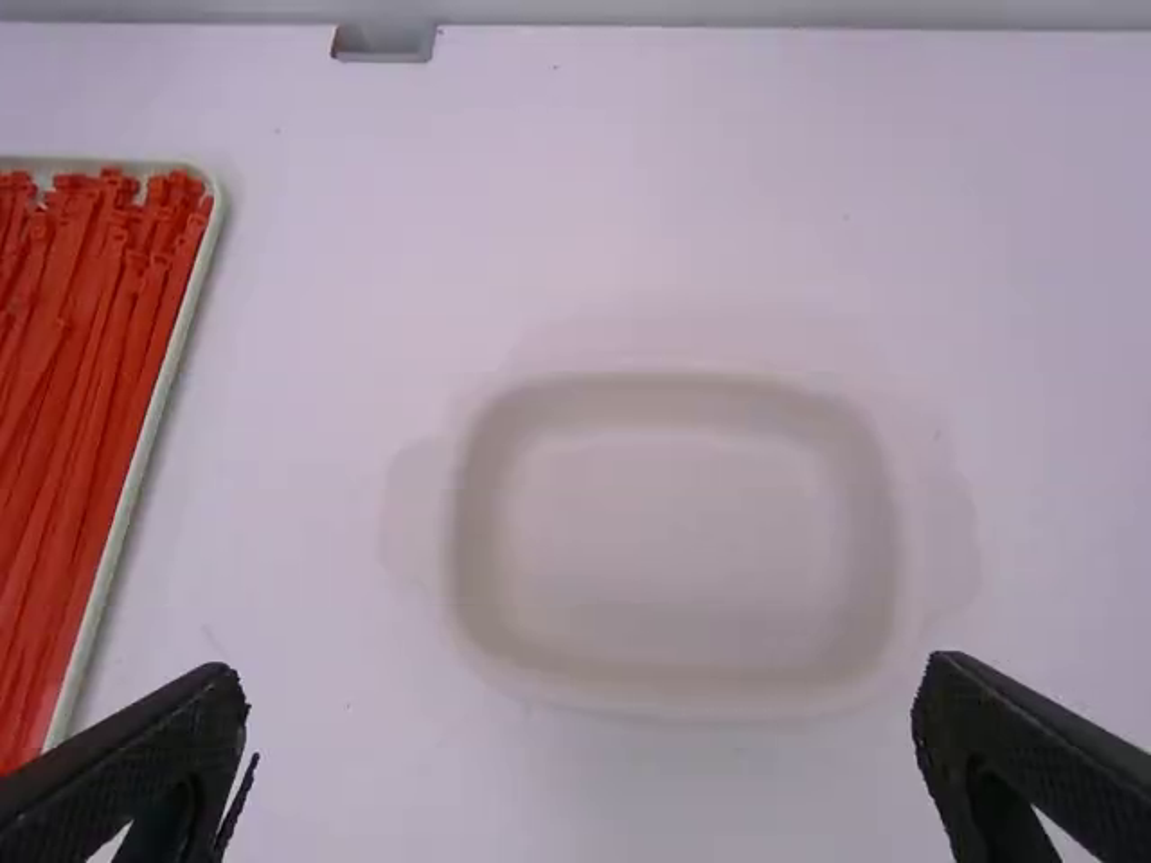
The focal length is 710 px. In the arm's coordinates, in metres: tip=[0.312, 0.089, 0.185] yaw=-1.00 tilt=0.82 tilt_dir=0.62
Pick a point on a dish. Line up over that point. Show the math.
Dish: at (686, 542)
Spot straight below the gripper: (610, 704)
Offset right in the image ≈ 0.035 m
Offset up in the image ≈ 0.070 m
Image right, in the arm's axes = (cos(yaw), sin(yaw)) = (cos(-1.00), sin(-1.00)) = (0.540, -0.841)
Image up, in the arm's axes = (-sin(yaw), cos(yaw)) = (0.841, 0.540)
Move = offset right * image right + offset up * image up = 0.035 * (0.540, -0.841) + 0.070 * (0.841, 0.540) = (0.078, 0.008) m
Target = tip + move = (0.312, 0.089) + (0.078, 0.008) = (0.390, 0.097) m
Length of the move = sqrt(0.078^2 + 0.008^2) = 0.078 m
Lined up before moving (within 0.02 m)? 0.078 >= 0.02, so no
